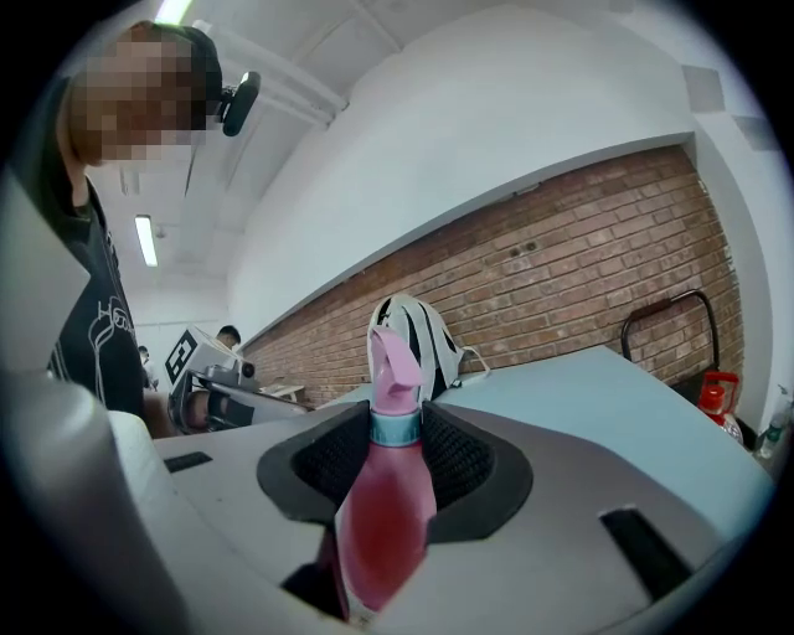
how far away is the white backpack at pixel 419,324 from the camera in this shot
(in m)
0.643 metres.

